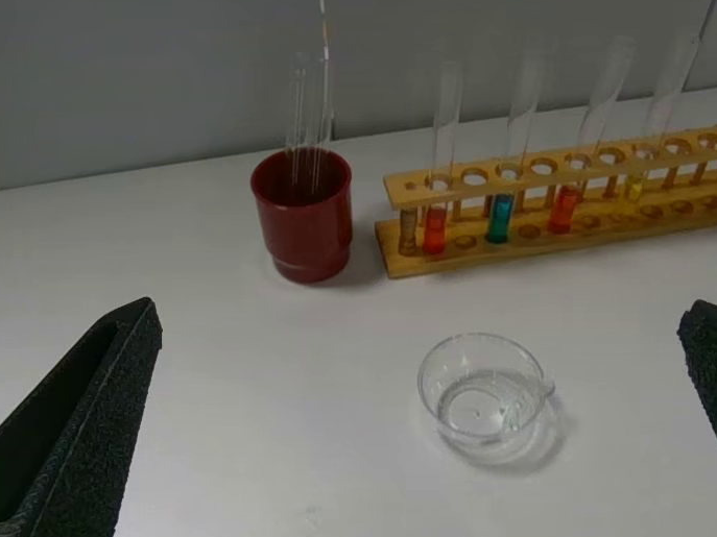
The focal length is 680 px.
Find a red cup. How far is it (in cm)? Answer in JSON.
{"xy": [305, 215], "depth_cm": 52.0}
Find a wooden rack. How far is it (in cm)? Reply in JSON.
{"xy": [690, 196], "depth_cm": 60.8}
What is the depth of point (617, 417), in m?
0.484
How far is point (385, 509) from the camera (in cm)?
45.0
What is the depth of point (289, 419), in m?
0.496
